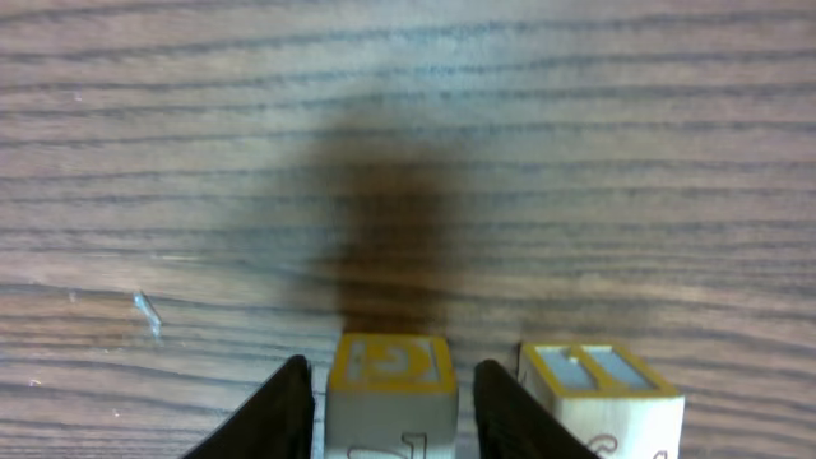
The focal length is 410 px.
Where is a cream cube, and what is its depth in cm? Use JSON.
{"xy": [392, 394], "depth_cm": 8.2}
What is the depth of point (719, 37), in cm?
10.9
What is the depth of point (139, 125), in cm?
10.8
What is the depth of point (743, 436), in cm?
12.6
